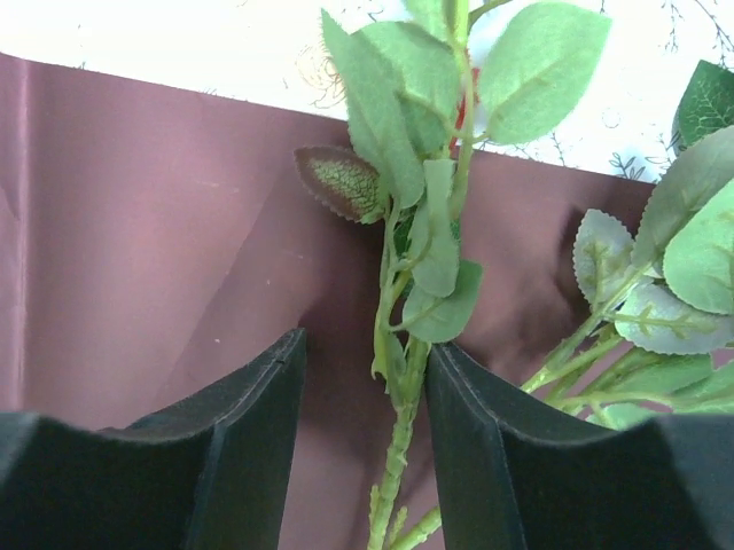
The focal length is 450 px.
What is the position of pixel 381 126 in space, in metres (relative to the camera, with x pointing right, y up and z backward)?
(0.003, 0.039, -0.113)

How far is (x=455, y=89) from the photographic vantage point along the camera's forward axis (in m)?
0.110

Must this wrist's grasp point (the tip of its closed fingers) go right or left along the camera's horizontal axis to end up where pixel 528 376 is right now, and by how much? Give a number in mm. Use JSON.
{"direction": "right", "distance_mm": 56}

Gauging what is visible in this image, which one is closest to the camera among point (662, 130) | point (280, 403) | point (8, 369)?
point (280, 403)

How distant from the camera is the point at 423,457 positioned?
6.32 inches

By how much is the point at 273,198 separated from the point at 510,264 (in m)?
0.081

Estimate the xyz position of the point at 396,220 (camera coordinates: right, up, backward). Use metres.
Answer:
(0.008, 0.016, -0.121)

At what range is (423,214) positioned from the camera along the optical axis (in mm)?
113

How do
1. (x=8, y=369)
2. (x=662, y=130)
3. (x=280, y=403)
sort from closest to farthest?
(x=280, y=403)
(x=662, y=130)
(x=8, y=369)

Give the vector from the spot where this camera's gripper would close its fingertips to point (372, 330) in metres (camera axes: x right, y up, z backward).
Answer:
(0.003, 0.002, -0.004)

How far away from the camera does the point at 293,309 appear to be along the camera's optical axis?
0.154 metres

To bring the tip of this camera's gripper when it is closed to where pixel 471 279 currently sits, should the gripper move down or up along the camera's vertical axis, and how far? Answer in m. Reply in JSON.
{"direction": "up", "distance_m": 0.019}

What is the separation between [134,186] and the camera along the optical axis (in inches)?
5.86

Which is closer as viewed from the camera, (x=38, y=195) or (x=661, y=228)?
(x=661, y=228)

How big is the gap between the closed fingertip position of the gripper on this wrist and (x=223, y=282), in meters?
0.051

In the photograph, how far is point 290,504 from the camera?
167mm

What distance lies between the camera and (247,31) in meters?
0.143

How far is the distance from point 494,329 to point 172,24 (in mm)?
145

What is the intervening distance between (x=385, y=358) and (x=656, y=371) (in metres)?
0.076

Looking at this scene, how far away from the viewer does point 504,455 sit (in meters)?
0.063

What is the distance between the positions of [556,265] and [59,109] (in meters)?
0.170

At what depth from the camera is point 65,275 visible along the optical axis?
0.507ft

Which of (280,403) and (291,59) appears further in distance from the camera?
(291,59)

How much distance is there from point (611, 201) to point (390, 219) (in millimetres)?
75

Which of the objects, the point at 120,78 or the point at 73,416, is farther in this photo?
the point at 73,416

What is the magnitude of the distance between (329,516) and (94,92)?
0.168 m

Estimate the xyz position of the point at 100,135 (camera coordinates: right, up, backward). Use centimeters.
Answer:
(-8.7, 4.7, -14.6)
